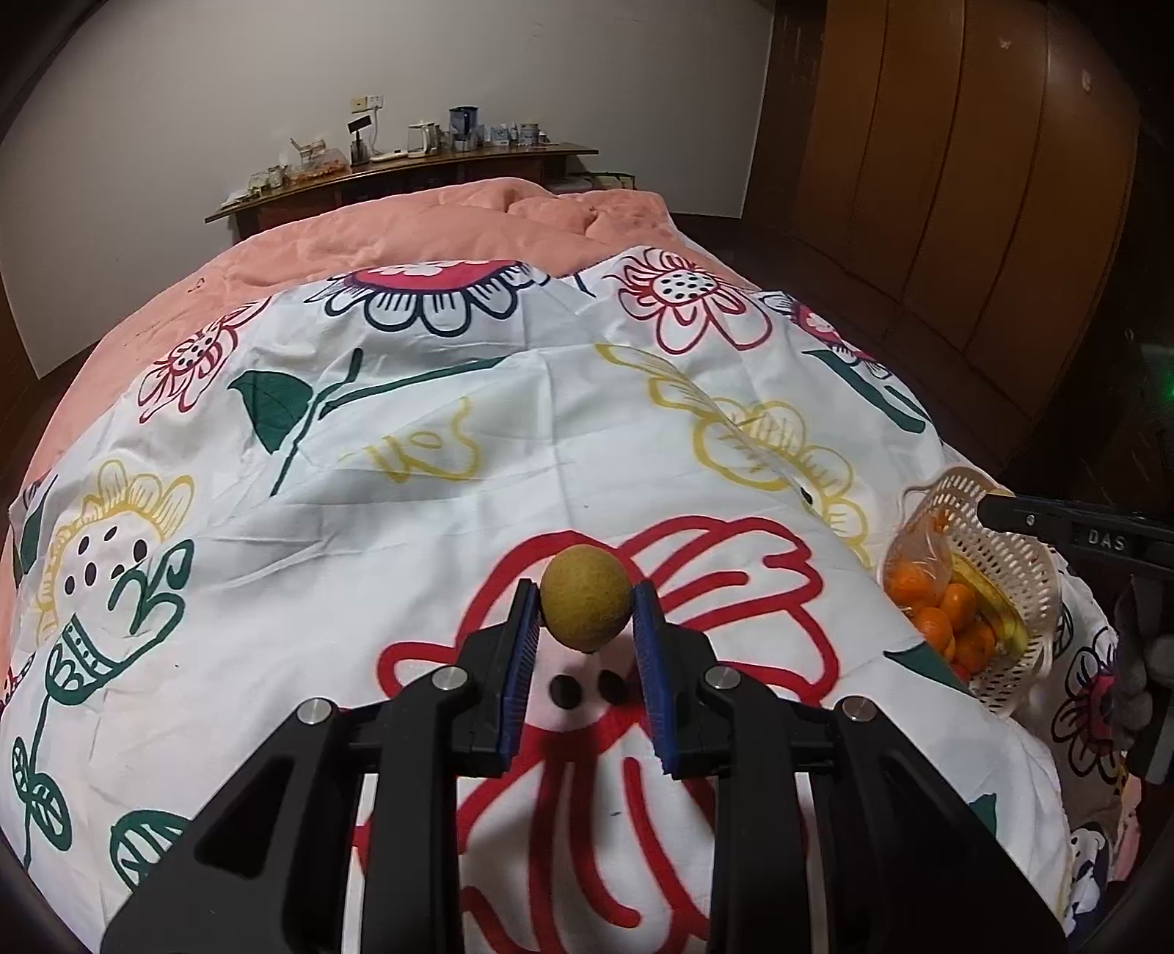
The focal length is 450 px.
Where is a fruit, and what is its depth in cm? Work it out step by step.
Location: (585, 588)
Opposite edges: (586, 544), (586, 652)
Apparent span = 652 - 544 = 108 px
True span ≈ 2.9 cm
Distance = focal length × true span / apparent span = 450 × 2.9 / 108 = 12.1 cm
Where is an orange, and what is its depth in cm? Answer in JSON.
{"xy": [960, 601], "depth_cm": 23.6}
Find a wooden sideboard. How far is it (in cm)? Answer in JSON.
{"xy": [540, 164], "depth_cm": 187.8}
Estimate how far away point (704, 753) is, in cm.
6.5
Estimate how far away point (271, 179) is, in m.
1.571
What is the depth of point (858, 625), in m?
0.148
